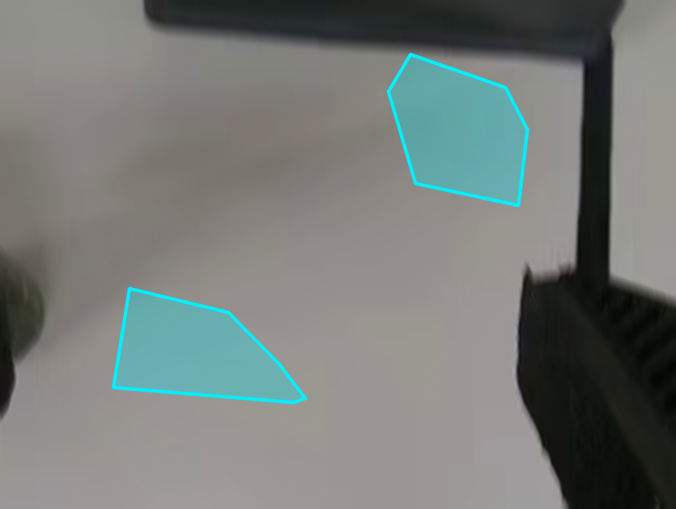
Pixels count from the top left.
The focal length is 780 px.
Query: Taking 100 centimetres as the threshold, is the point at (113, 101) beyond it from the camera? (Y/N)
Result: N.
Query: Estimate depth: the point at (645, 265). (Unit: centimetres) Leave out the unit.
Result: 44.5
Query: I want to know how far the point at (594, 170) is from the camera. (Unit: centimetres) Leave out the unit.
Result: 46.6
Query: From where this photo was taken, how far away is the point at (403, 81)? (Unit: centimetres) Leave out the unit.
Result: 48.7
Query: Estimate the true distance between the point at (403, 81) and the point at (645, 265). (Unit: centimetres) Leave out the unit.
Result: 18.2
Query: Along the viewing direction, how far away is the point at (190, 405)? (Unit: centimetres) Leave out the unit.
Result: 41.9
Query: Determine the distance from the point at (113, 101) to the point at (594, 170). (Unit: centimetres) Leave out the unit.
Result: 29.9
